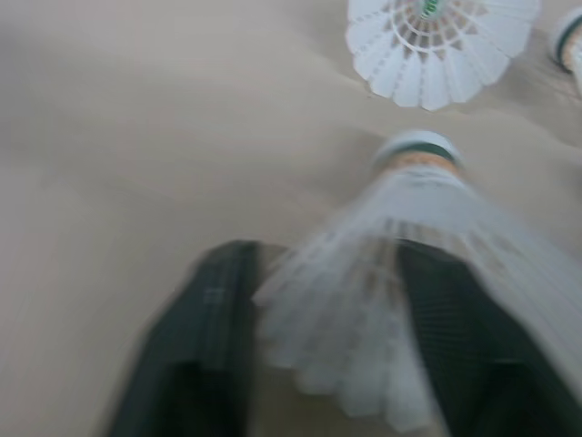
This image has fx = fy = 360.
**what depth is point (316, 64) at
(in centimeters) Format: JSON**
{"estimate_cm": 16.3}

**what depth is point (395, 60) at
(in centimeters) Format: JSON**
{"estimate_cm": 16.0}

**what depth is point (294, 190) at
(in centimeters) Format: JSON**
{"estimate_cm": 12.4}

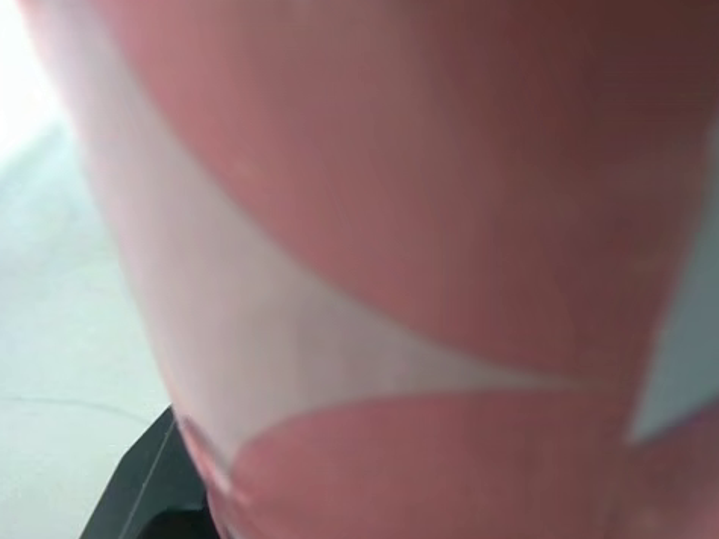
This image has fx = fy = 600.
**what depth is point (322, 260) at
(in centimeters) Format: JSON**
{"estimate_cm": 5.4}

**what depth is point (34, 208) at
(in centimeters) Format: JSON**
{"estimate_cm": 16.1}

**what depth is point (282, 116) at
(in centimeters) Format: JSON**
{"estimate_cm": 5.1}

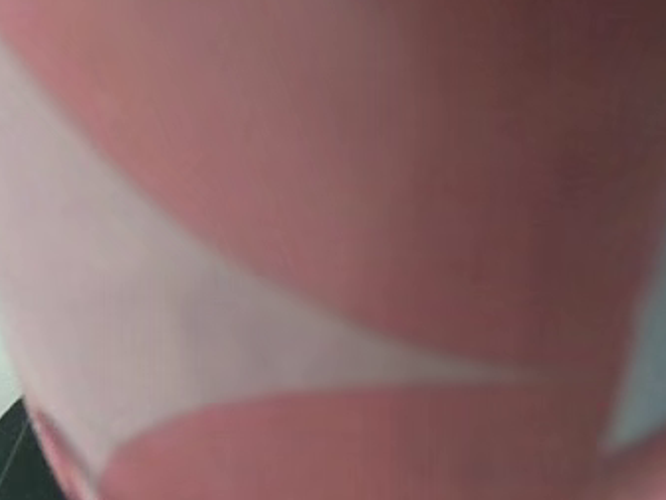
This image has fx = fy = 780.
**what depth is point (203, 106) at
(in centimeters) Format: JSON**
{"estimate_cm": 7.3}

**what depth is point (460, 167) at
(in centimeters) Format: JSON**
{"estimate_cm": 7.0}

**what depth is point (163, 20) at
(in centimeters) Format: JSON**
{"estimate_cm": 7.2}

